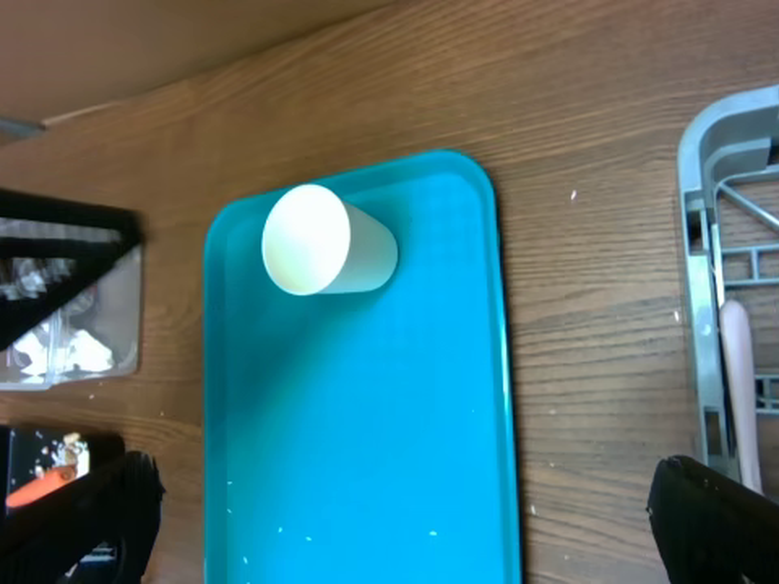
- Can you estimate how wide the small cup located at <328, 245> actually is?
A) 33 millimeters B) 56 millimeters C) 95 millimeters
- C
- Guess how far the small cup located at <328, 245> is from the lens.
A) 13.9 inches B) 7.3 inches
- A
